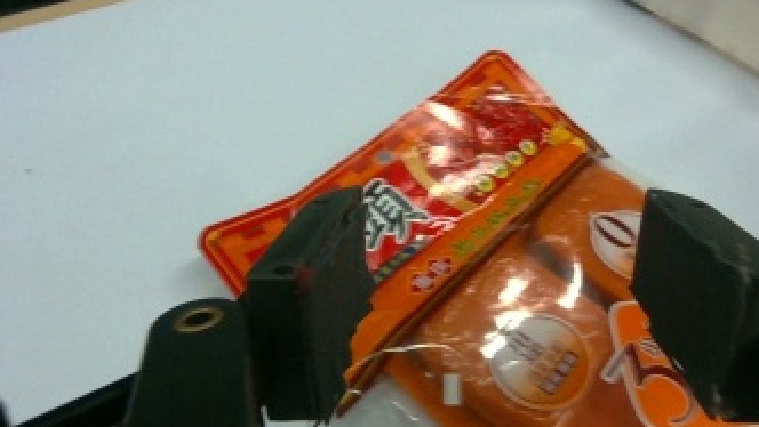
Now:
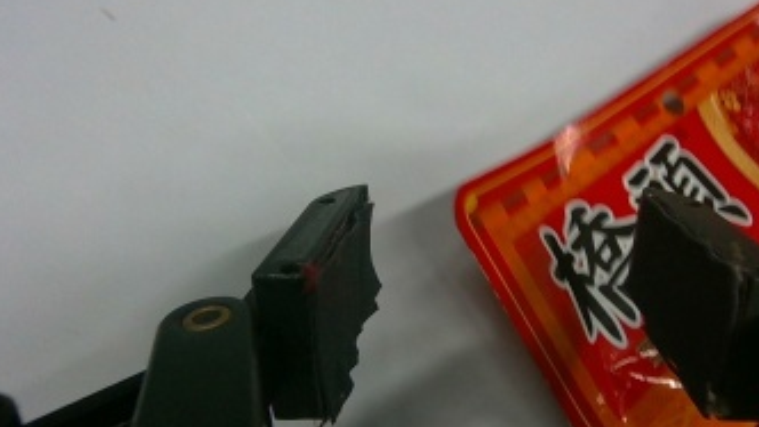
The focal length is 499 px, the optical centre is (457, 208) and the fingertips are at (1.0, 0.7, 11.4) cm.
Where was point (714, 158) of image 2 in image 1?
[409, 186]
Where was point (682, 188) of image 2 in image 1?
[381, 208]
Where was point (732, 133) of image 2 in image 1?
[425, 168]
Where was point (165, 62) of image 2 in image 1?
[63, 191]
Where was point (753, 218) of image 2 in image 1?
[431, 218]
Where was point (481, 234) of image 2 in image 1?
[216, 251]
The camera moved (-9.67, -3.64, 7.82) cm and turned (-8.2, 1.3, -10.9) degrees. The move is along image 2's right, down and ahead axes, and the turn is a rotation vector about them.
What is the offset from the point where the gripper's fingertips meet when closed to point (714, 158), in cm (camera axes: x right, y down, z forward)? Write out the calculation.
In image 1: (409, 186)
Lens distortion: small
Without the rotation = (409, 186) rotated by (8.2, -1.3, 10.9) degrees = (409, 104)
Disparity in x = 409 - 714 = -305 px
Pixels from centre = 409 - 457 = -48 px
Depth = (focal length × move right - pixels from centre × move ahead) / disparity = (499 × (-9.67) - (-48) × 7.82) / (-305) = (-4825.33 - (-375.36)) / (-305) = -4449.97 / (-305) = 14.6 cm
Right of the camera = (x - centre x) × depth / focal length = (714 - 457) × 14.6 / 499 = 7.5 cm
Down from the camera = (y - centre y) × depth / focal length = (158 - 208) × 14.6 / 499 = -1.5 cm
Offset = (right, down, depth) - fingertips = (7.5, -1.5, 14.6) - (1.0, 0.7, 11.4) = (6.5, -2.2, 3.2) cm
Is that point where the fingertips would close? no
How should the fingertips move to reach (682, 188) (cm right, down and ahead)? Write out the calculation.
In image 1: (381, 208)
Lens distortion: small
Without the rotation = (381, 208) rotated by (8.2, -1.3, 10.9) degrees = (377, 121)
Disparity in x = 377 - 682 = -305 px
Pixels from centre = 377 - 457 = -80 px
Depth = (focal length × move right - pixels from centre × move ahead) / disparity = (499 × (-9.67) - (-80) × 7.82) / (-305) = (-4825.33 - (-625.6)) / (-305) = -4199.73 / (-305) = 13.8 cm
Right of the camera = (x - centre x) × depth / focal length = (682 - 457) × 13.8 / 499 = 6.2 cm
Down from the camera = (y - centre y) × depth / focal length = (188 - 208) × 13.8 / 499 = -0.6 cm
Offset = (right, down, depth) - fingertips = (6.2, -0.6, 13.8) - (1.0, 0.7, 11.4) = (5.2, -1.3, 2.4) cm
Is that point where the fingertips would close? no
